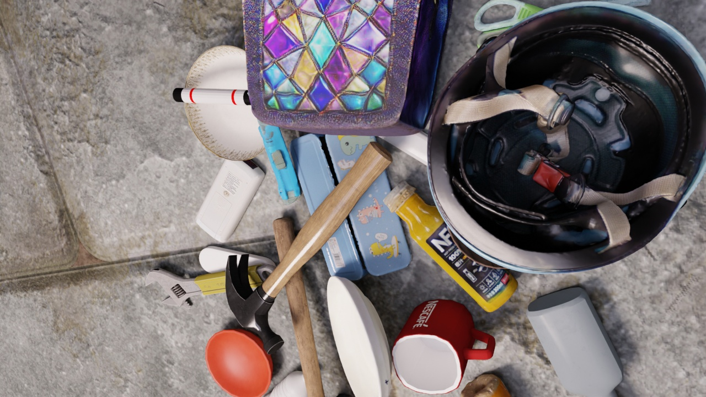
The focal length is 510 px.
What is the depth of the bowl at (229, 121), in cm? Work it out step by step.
Edge pixels: (214, 46), (237, 161)
Physical size across the view ≈ 15.5 cm
Apparent size = √((237 − 214)² + (161 − 46)²) = 117 px
Depth = focal length × physical size / apparent size = 510 × 15.5 / 117 = 67.6 cm
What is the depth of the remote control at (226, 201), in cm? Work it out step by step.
Edge pixels: (251, 160), (209, 235)
Physical size across the view ≈ 12.6 cm
Apparent size = √((251 − 209)² + (235 − 160)²) = 86 px
Depth = focal length × physical size / apparent size = 510 × 12.6 / 86 = 74.7 cm
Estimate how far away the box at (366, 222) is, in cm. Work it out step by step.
Edge pixels: (328, 136), (375, 275)
Physical size across the view ≈ 19.3 cm
Apparent size = √((375 − 328)² + (275 − 136)²) = 147 px
Depth = focal length × physical size / apparent size = 510 × 19.3 / 147 = 67.0 cm
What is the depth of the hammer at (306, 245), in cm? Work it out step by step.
Edge pixels: (383, 147), (263, 348)
Physical size across the view ≈ 30.0 cm
Apparent size = √((383 − 263)² + (348 − 147)²) = 234 px
Depth = focal length × physical size / apparent size = 510 × 30.0 / 234 = 65.4 cm
